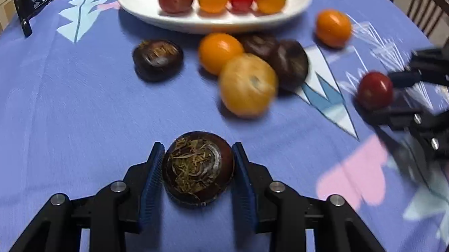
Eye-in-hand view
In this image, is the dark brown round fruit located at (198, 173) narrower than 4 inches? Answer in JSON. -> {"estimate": true}
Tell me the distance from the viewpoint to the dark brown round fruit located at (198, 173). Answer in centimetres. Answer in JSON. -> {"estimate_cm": 9.6}
